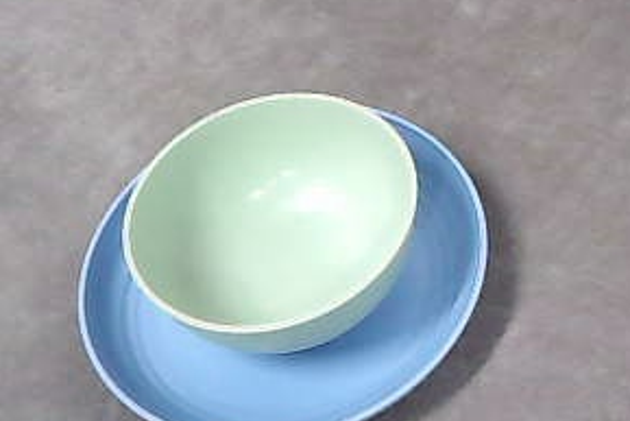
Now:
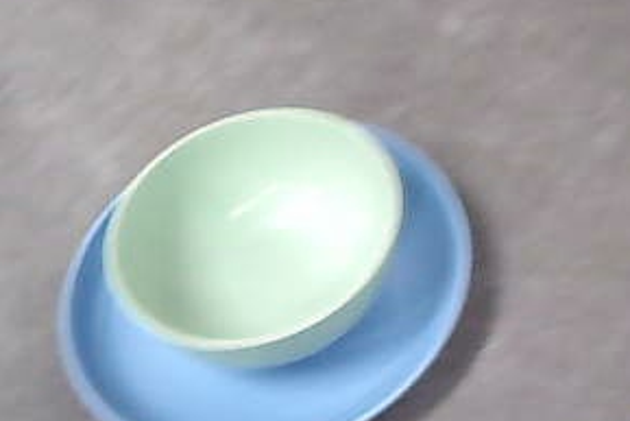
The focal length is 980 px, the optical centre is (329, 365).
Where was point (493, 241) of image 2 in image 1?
[514, 226]
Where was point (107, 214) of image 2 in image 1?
[124, 197]
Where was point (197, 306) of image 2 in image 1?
[214, 289]
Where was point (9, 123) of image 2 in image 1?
[25, 105]
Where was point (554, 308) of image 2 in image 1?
[576, 295]
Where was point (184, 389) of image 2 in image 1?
[201, 373]
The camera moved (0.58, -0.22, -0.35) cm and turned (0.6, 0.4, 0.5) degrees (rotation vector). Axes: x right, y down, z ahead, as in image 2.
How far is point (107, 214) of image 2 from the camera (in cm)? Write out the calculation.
Same point in image 1: (124, 197)
Lens distortion: small
With the camera's turn undone = (124, 197) rotated by (-0.6, -0.4, -0.5) degrees = (116, 209)
Disparity in x = 116 - 107 = 9 px, too small to triangulate
Depth by eye ≈ 51.8 cm
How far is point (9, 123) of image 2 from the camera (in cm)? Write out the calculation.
Same point in image 1: (25, 105)
Lens distortion: small
With the camera's turn undone = (25, 105) rotated by (-0.6, -0.4, -0.5) degrees = (16, 118)
Disparity in x = 16 - 9 = 7 px, too small to triangulate
Depth by eye ≈ 60.2 cm
